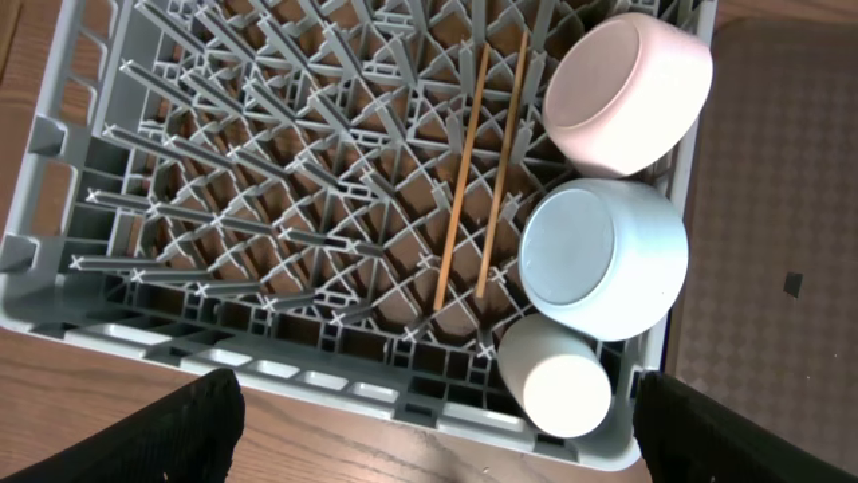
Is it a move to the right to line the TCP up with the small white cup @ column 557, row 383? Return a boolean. True
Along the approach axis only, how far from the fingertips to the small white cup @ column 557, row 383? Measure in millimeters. 142 millimeters.
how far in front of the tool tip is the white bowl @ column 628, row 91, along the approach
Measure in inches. 8.5 inches.
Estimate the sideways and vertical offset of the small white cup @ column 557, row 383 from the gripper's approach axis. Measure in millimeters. 81 millimeters right and 133 millimeters down.
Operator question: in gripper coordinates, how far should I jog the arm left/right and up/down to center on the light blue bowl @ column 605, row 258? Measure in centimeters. 10.8 centimeters right and 5.5 centimeters down.
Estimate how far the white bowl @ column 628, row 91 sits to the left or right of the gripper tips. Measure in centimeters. 12.3 centimeters right.
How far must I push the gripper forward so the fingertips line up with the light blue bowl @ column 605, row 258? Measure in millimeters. 168 millimeters.
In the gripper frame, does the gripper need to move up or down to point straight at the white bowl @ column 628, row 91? Up.
